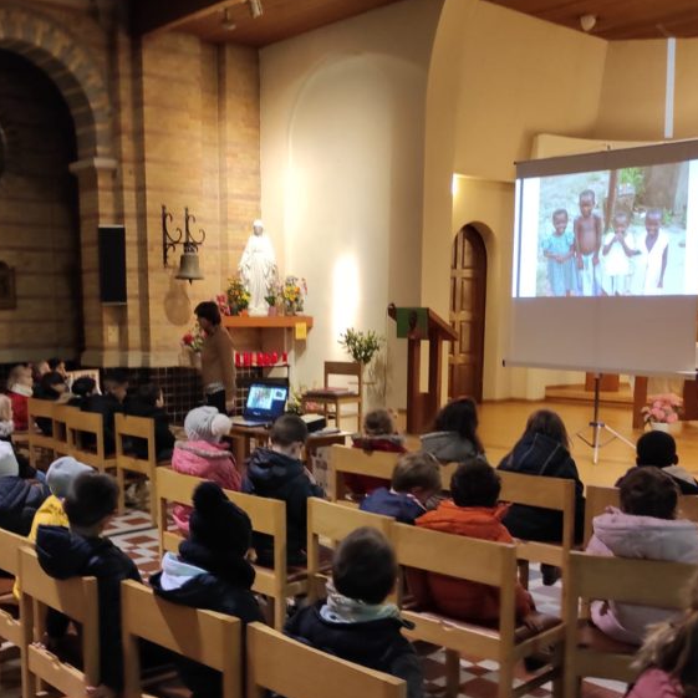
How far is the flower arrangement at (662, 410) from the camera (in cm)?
736.3
